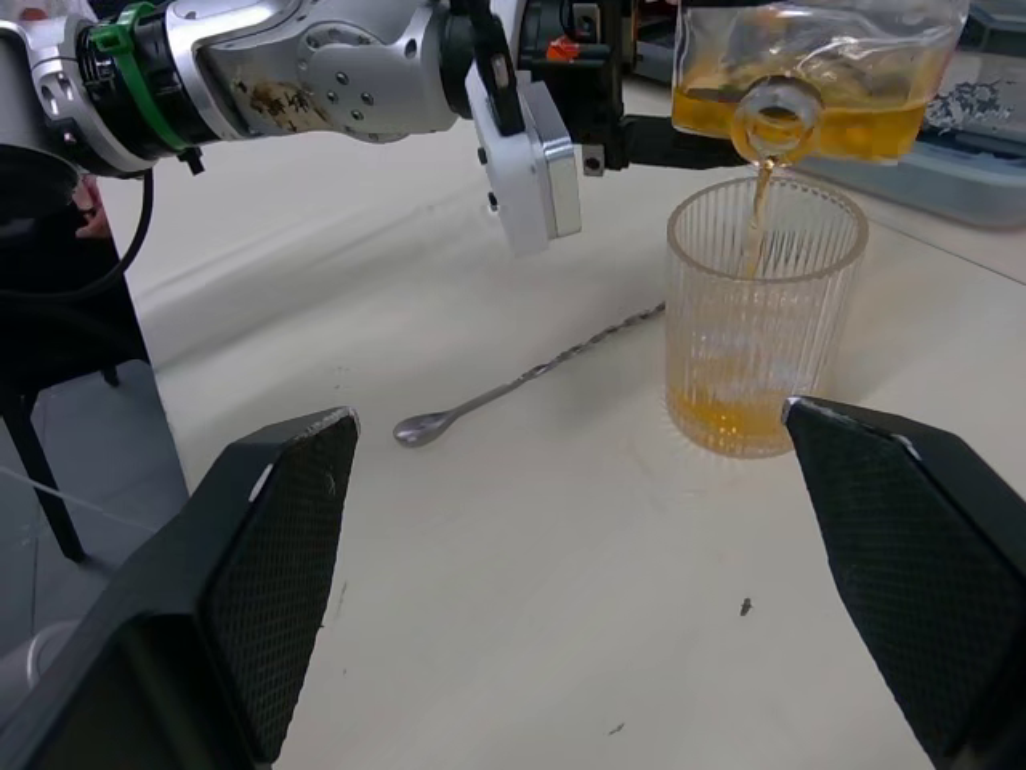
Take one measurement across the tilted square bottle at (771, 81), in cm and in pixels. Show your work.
Real size: about 8.4 cm
Endpoints: (674, 81), (940, 81)
Apparent size = 940 - 674 = 266 px
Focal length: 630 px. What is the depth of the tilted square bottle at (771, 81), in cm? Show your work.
Depth = focal length * real size / apparent size = 630 * 8.4 / 266 = 19.9 cm
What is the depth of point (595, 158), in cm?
26.0
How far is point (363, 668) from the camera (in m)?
0.22
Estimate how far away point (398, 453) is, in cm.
29.0
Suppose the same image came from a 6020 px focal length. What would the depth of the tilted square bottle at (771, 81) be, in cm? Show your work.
Depth = focal length * real size / apparent size = 6020 * 8.4 / 266 = 190.1 cm
